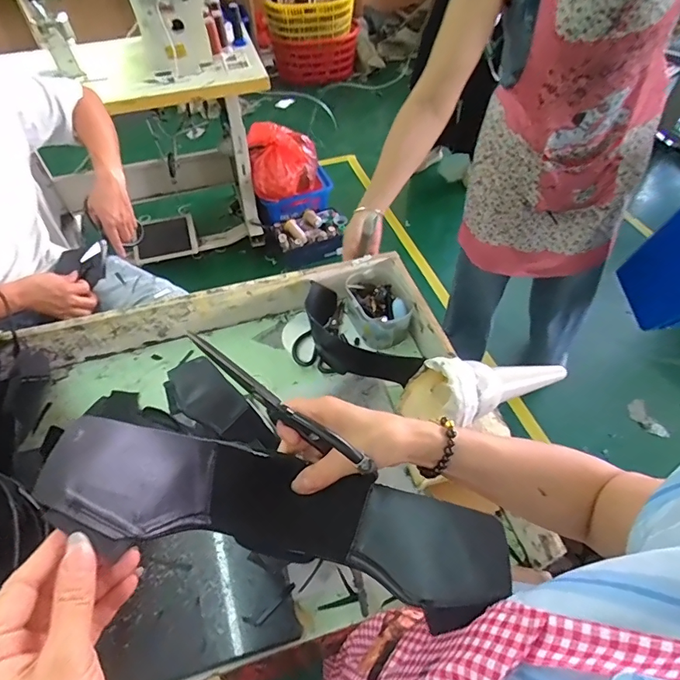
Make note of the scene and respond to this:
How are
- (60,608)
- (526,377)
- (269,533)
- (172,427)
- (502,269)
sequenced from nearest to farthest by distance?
(60,608), (269,533), (526,377), (172,427), (502,269)

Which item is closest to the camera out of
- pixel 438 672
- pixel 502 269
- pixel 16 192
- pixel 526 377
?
pixel 438 672

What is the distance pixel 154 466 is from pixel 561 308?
1398 mm

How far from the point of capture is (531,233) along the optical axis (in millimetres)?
1102

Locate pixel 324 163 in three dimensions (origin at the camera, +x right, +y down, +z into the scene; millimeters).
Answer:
(-83, -926, 2368)

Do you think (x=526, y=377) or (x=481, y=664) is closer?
(x=481, y=664)

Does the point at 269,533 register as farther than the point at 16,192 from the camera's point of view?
No

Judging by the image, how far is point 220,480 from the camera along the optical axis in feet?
1.163

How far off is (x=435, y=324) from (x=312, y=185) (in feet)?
4.351

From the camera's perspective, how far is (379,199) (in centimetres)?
89.8

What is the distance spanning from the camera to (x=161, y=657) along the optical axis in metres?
0.514

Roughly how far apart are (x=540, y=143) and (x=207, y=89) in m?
1.101

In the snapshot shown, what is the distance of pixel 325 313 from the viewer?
817 mm

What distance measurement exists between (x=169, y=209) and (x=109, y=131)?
1152 mm

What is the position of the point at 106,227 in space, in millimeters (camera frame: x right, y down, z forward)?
(-535, -257, 1035)

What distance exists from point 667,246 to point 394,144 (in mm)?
699

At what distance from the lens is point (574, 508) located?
15.57 inches

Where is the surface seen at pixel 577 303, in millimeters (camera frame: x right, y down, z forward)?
(735, -112, 1400)

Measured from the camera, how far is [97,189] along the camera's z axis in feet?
3.288

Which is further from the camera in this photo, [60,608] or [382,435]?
[382,435]

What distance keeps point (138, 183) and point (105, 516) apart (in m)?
1.876

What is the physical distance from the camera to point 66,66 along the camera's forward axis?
1396 mm

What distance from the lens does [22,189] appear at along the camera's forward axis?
3.223ft
